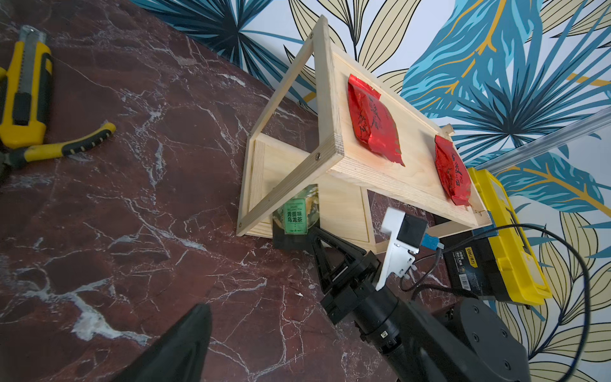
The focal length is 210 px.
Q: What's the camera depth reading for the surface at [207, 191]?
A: 12.9 in
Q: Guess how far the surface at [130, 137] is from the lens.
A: 11.6 in
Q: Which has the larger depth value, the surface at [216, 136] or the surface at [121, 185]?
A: the surface at [216, 136]
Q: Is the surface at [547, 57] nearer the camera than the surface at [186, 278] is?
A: no
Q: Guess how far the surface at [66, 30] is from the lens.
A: 11.7 in
